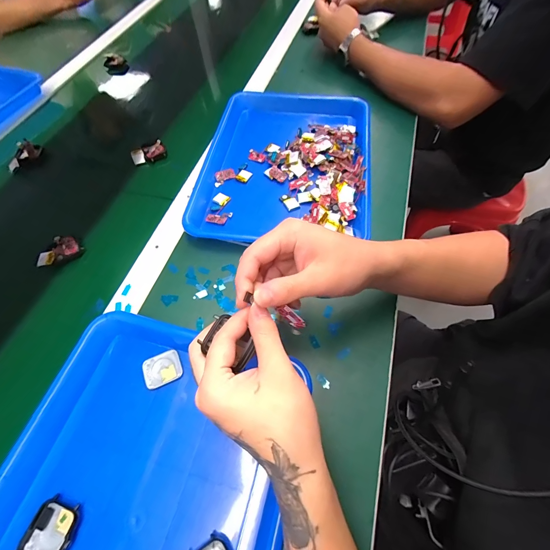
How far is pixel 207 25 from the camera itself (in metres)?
1.046

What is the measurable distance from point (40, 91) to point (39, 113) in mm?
47

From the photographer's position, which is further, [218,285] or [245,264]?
[218,285]

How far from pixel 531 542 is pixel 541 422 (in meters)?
0.098

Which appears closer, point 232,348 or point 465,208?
point 232,348

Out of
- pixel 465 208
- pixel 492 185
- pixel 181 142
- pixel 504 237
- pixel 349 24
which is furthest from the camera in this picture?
pixel 181 142

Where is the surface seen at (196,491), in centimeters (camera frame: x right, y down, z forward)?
(-7.1, 19.8, 26.7)

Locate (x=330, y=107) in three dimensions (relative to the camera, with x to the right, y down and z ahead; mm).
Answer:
(98, -299, 523)

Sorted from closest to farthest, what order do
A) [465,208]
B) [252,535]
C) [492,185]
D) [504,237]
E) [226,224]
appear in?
[252,535]
[504,237]
[226,224]
[492,185]
[465,208]

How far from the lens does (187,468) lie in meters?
0.278

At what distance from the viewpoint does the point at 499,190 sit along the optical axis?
0.718 m

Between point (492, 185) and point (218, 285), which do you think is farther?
point (492, 185)

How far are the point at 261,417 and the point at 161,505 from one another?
16.4cm

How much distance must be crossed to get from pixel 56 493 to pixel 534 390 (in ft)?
1.529

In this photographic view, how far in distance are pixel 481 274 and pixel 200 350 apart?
0.299 metres

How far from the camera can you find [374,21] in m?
0.717

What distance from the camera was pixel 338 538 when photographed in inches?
7.42

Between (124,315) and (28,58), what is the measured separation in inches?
39.26

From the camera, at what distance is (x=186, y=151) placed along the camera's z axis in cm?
139.6

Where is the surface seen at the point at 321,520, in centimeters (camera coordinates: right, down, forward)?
(2.9, 15.3, 18.2)

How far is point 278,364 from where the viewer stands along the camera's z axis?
0.208 metres

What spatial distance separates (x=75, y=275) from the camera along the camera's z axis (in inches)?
16.01

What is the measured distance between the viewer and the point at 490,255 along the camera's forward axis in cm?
31.8
